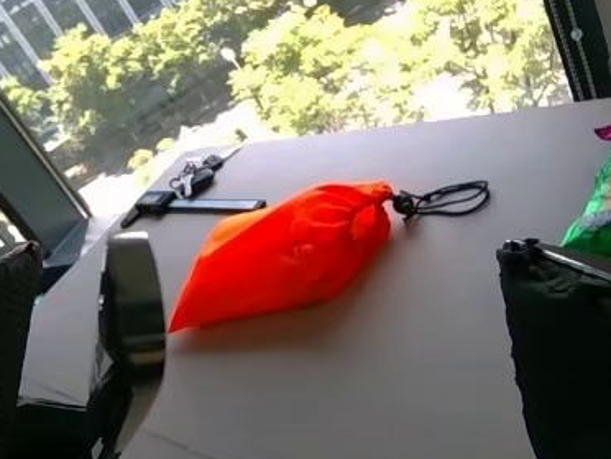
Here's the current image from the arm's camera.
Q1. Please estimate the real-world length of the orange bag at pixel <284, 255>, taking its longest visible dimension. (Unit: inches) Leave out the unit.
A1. 7.0

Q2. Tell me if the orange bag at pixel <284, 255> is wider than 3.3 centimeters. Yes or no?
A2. yes

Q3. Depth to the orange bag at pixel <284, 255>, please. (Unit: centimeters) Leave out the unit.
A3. 49.7

